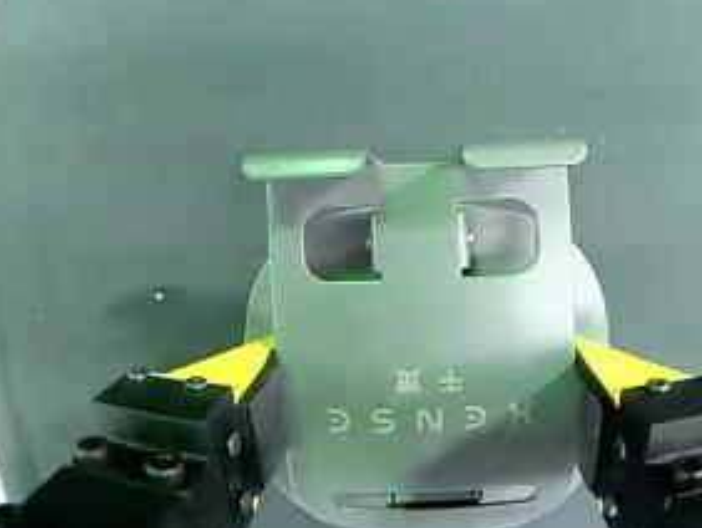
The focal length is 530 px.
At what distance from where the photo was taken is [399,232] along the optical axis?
0.103m

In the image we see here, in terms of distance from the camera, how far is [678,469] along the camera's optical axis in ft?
0.208

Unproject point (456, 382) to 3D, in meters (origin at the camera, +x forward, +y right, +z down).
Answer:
(0.102, 0.020, 0.024)

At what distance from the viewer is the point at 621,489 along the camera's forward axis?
0.076 meters

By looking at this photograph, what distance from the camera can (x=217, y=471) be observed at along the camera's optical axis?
8.1 centimetres

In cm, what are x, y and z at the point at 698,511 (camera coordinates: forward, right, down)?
(5.4, 4.4, 3.7)

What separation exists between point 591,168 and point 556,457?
0.096m

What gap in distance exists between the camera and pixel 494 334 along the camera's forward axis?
0.333 feet

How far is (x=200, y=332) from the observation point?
0.169 meters

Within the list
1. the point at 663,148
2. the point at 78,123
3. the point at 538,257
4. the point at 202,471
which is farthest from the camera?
the point at 78,123

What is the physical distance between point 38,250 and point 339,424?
13.9 centimetres

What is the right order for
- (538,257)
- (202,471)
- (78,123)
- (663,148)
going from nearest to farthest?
(202,471) → (538,257) → (663,148) → (78,123)

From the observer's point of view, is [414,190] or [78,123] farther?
[78,123]

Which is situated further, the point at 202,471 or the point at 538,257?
the point at 538,257

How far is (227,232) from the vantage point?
0.550 feet

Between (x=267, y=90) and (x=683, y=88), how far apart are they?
5.69 inches

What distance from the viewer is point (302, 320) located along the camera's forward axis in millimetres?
107

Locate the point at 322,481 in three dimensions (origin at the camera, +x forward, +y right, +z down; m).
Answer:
(0.109, -0.007, 0.048)

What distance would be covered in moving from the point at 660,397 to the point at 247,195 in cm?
13.2

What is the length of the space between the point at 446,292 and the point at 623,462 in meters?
0.047

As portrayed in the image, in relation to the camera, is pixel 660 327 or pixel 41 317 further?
pixel 41 317

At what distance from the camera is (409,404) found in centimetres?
10.4

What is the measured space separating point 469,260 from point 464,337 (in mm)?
16
